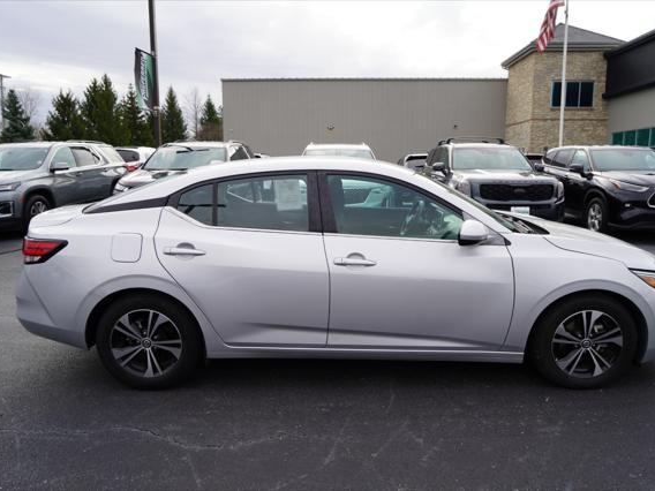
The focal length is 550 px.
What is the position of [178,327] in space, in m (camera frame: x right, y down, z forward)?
(-0.95, 0.53, 3.52)

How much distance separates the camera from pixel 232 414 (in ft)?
11.0

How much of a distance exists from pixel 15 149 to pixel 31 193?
1654 millimetres

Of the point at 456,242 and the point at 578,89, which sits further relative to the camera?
the point at 578,89

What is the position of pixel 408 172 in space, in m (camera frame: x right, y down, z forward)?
(0.56, -0.50, 3.73)

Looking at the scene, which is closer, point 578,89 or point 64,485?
point 64,485

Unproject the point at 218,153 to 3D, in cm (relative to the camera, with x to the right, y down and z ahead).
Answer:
(-210, -177, 1065)

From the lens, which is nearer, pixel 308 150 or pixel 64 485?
pixel 64 485

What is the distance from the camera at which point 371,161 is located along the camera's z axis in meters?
3.86

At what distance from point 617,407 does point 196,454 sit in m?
2.53

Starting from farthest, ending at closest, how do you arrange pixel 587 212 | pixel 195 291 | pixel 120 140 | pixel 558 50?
1. pixel 120 140
2. pixel 558 50
3. pixel 587 212
4. pixel 195 291

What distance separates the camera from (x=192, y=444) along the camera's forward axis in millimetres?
3008

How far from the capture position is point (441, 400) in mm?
3476

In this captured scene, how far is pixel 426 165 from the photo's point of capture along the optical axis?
39.9ft

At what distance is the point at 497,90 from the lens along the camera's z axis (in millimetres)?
33516

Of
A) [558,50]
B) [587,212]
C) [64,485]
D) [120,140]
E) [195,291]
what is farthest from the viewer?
[120,140]

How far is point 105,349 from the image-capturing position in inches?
141

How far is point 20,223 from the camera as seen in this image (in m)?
9.47

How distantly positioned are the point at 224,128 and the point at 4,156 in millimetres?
24373

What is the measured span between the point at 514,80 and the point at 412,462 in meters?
33.2

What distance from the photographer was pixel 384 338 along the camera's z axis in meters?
3.46

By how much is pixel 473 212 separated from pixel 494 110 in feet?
107

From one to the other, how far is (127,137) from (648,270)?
5409 cm
